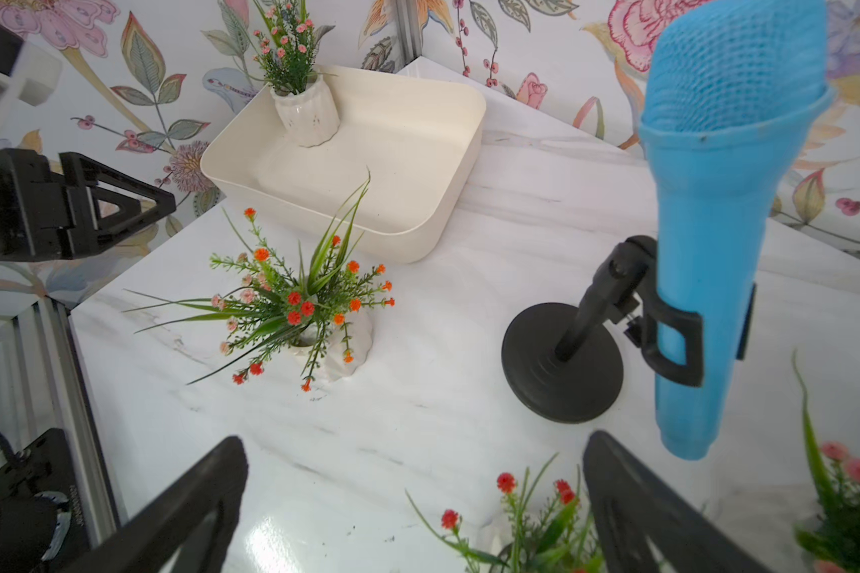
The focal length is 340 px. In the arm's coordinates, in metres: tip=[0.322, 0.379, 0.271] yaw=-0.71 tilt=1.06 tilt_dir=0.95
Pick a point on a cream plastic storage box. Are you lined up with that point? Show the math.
Cream plastic storage box: at (409, 236)
Going straight down, the gripper lands at: (452, 499)
Gap right in the picture ≈ -0.029 m
Gap up in the picture ≈ 0.221 m
Picture right, in the arm's axes = (cos(yaw), sin(yaw)) = (cos(-0.71), sin(-0.71)) = (0.758, -0.652)
Picture up, in the arm's axes = (-sin(yaw), cos(yaw)) = (0.652, 0.758)
Move = gap right × picture right + gap up × picture up = -0.029 × (0.758, -0.652) + 0.221 × (0.652, 0.758) = (0.122, 0.186) m
Target = tip + move = (0.322, 0.379) + (0.122, 0.186) = (0.444, 0.565) m
Length of the move = √(0.122² + 0.186²) = 0.222 m
Lined up (within 0.02 m)? 0.222 ≥ 0.02, so no
